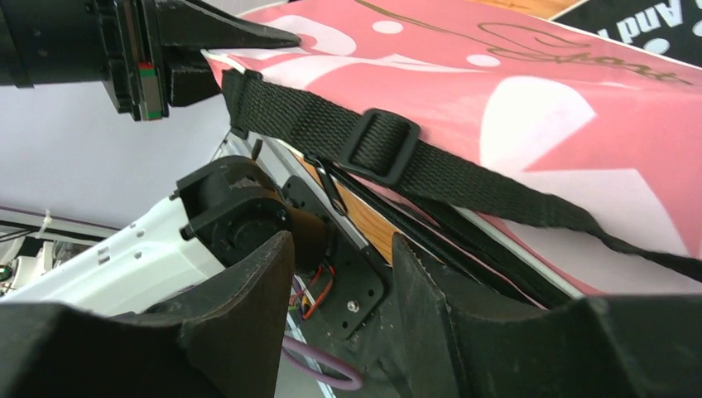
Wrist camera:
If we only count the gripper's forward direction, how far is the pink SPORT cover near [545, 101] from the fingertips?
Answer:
About 1.5 cm
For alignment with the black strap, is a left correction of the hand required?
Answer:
No
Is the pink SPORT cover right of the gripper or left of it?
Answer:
Right
